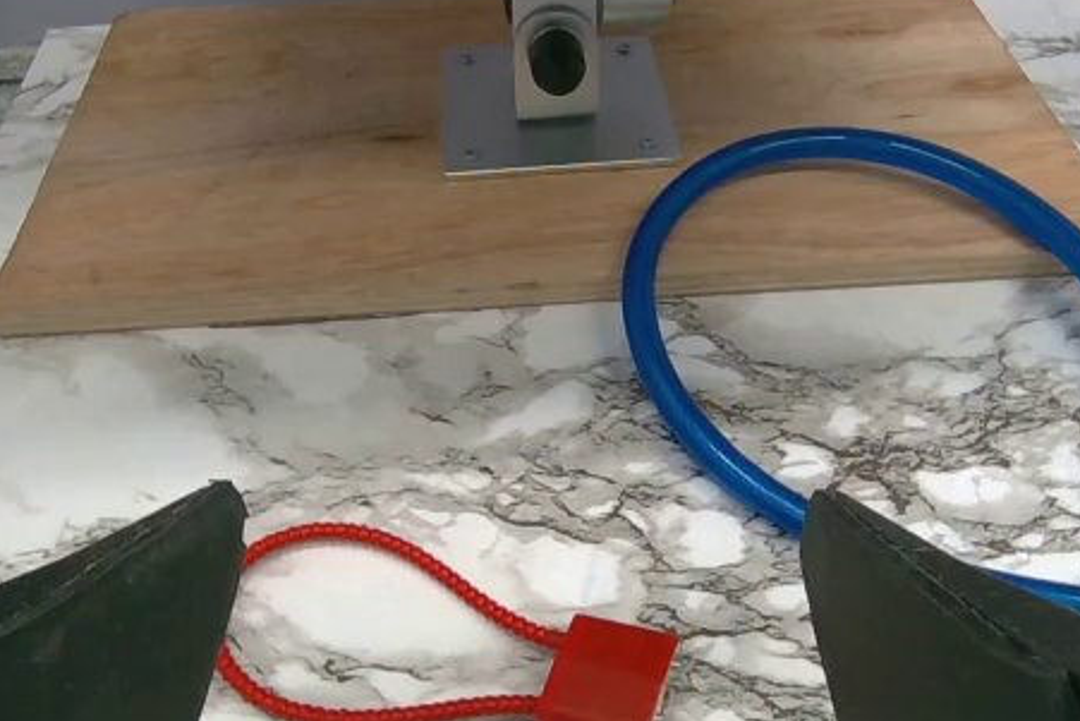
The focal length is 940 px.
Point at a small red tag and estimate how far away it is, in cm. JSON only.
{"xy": [597, 705], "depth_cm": 24.0}
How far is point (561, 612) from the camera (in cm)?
28.0
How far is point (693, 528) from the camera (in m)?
0.30
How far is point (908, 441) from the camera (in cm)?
31.7
